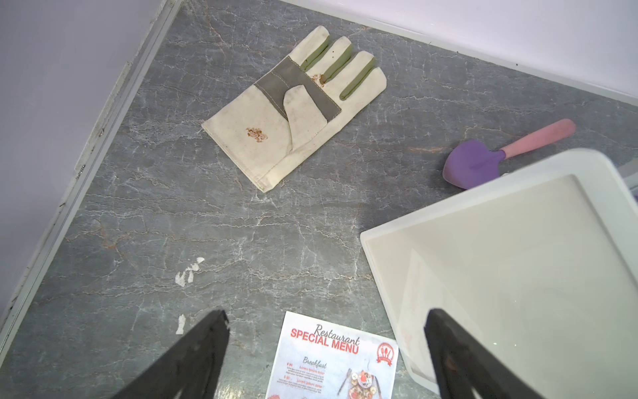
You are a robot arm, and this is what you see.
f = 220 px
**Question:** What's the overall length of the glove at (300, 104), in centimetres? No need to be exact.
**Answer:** 25

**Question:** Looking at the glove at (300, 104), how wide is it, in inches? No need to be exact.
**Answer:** 5

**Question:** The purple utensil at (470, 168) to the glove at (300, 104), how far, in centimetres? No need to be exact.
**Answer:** 26

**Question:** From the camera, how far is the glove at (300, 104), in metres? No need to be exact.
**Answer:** 0.33

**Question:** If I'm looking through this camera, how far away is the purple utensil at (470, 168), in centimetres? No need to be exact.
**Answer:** 32

